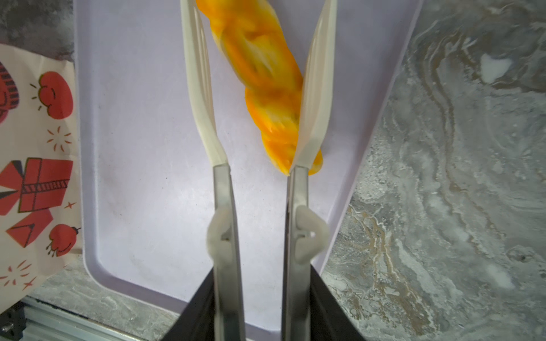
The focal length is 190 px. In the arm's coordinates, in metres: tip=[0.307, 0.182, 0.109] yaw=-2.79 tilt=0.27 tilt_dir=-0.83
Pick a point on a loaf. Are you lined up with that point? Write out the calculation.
Loaf: at (259, 77)
Where the gripper would land: (280, 199)
Offset right in the picture ≈ -0.016 m
Offset up in the picture ≈ 0.099 m
Picture right, in the arm's axes = (cos(yaw), sin(yaw)) = (cos(-2.79), sin(-2.79)) = (-0.939, -0.344)
Picture up, in the arm's axes = (-sin(yaw), cos(yaw)) = (0.344, -0.939)
Move = offset right × picture right + offset up × picture up = -0.016 × (-0.939, -0.344) + 0.099 × (0.344, -0.939) = (0.049, -0.087) m
Goal = tip + move = (0.307, 0.182) + (0.049, -0.087) = (0.356, 0.095) m
Distance to move = √(0.049² + (-0.087)²) = 0.100 m
Lined up (within 0.02 m)? 0.100 ≥ 0.02, so no
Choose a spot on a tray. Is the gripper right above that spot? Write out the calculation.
Tray: at (141, 177)
Where the gripper would land: (280, 199)
Offset right in the picture ≈ -0.151 m
Offset up in the picture ≈ 0.015 m
Picture right, in the arm's axes = (cos(yaw), sin(yaw)) = (cos(-2.79), sin(-2.79)) = (-0.939, -0.344)
Picture up, in the arm's axes = (-sin(yaw), cos(yaw)) = (0.344, -0.939)
Move = offset right × picture right + offset up × picture up = -0.151 × (-0.939, -0.344) + 0.015 × (0.344, -0.939) = (0.147, 0.038) m
Goal = tip + move = (0.307, 0.182) + (0.147, 0.038) = (0.454, 0.220) m
Distance to move = √(0.147² + 0.038²) = 0.152 m
Lined up (within 0.02 m)? 0.152 ≥ 0.02, so no
